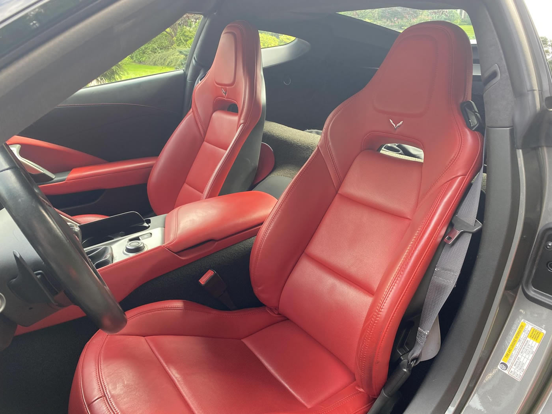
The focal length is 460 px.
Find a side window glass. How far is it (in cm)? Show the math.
Location: (156, 53)
Endpoints: (86, 85), (201, 16)
Size in pixels = sqrt((201 - 86)**2 + (85 - 16)**2) = 134 px
Physical size ~ 50.1 cm
Distance = focal length * physical size / size in pixels = 460 * 50.1 / 134 = 172.0 cm
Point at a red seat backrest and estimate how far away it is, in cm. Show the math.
Location: (374, 204)
Endpoints: (316, 339), (448, 24)
Size in pixels = sqrt((448 - 316)**2 + (339 - 24)**2) = 342 px
Physical size ~ 86.2 cm
Distance = focal length * physical size / size in pixels = 460 * 86.2 / 342 = 115.9 cm
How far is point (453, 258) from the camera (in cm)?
97.6
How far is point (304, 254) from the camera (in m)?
1.313
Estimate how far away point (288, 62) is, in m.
2.351
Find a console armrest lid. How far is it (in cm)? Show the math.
Location: (215, 219)
Endpoints: (165, 234), (275, 200)
Size in pixels = sqrt((275 - 165)**2 + (234 - 200)**2) = 115 px
Physical size ~ 33.8 cm
Distance = focal length * physical size / size in pixels = 460 * 33.8 / 115 = 135.2 cm
